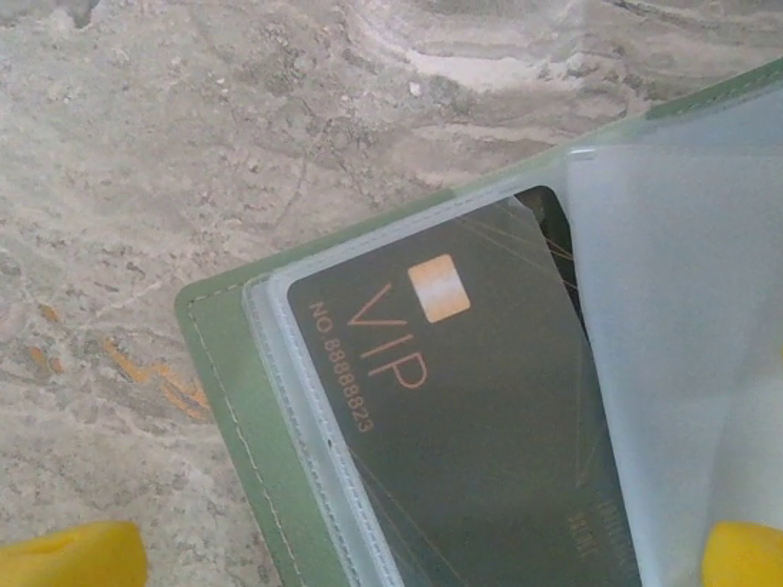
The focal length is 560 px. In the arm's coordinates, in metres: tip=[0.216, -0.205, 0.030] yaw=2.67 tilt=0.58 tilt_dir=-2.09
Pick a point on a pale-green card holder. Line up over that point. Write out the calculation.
Pale-green card holder: at (237, 429)
Spot straight below the gripper: (421, 545)
Error right in the image: about -0.034 m
Error up in the image: about 0.021 m
Image right, in the arm's axes = (cos(yaw), sin(yaw)) = (cos(2.67), sin(2.67)) = (-0.891, 0.454)
Image up, in the arm's axes = (-sin(yaw), cos(yaw)) = (-0.454, -0.891)
Move = error right * image right + error up * image up = -0.034 * (-0.891, 0.454) + 0.021 * (-0.454, -0.891) = (0.021, -0.034) m
New position = tip + move = (0.216, -0.205) + (0.021, -0.034) = (0.237, -0.239) m
Length of the move = sqrt(0.021^2 + (-0.034)^2) = 0.040 m
Lined up already (within 0.02 m)? 0.040 >= 0.02, so no
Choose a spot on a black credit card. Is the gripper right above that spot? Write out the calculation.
Black credit card: at (479, 429)
Spot straight below the gripper: (421, 545)
Error right in the image: about 0.011 m
Error up in the image: about 0.020 m
Image right, in the arm's axes = (cos(yaw), sin(yaw)) = (cos(2.67), sin(2.67)) = (-0.891, 0.454)
Image up, in the arm's axes = (-sin(yaw), cos(yaw)) = (-0.454, -0.891)
Move = error right * image right + error up * image up = 0.011 * (-0.891, 0.454) + 0.020 * (-0.454, -0.891) = (-0.019, -0.013) m
New position = tip + move = (0.216, -0.205) + (-0.019, -0.013) = (0.197, -0.218) m
Length of the move = sqrt((-0.019)^2 + (-0.013)^2) = 0.023 m
Lined up (within 0.02 m)? 0.023 >= 0.02, so no
